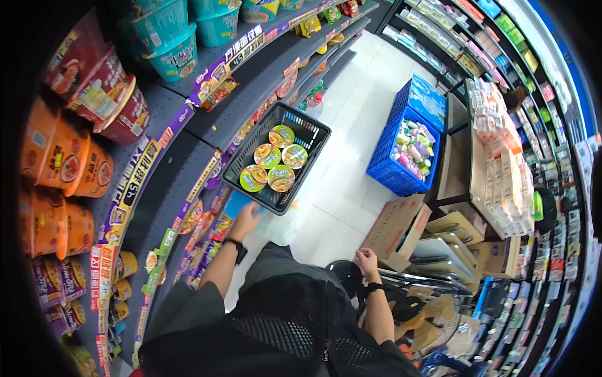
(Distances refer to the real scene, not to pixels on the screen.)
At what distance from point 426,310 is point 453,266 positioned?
741 millimetres

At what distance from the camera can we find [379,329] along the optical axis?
0.400 metres

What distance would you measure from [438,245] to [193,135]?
154.4cm

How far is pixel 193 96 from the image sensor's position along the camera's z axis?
1.003ft

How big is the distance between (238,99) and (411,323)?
106.1 cm

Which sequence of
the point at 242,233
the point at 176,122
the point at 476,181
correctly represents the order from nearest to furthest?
the point at 176,122 < the point at 242,233 < the point at 476,181

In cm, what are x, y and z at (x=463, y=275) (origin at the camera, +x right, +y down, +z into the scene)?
(123.3, 65.8, 111.0)

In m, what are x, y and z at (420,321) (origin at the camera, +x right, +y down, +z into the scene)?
(0.403, 0.473, 0.521)

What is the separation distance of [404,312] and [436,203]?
3.354 feet

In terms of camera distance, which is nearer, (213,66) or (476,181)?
(213,66)

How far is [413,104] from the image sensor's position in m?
1.503

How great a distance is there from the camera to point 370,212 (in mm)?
1623

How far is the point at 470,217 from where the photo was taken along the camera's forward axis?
1.202 meters

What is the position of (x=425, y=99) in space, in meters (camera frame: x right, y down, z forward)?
(1.146, -0.969, 1.538)

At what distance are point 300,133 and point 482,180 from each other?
4.260 ft

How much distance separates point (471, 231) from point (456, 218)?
0.229m

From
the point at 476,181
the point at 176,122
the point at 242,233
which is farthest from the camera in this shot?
the point at 476,181

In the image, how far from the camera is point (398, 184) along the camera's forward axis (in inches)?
61.64

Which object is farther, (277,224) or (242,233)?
(277,224)

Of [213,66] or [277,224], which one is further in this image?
[277,224]

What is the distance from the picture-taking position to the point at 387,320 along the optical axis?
1.429 feet

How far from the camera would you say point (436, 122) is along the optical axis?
59.73 inches

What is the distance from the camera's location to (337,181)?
1627 mm
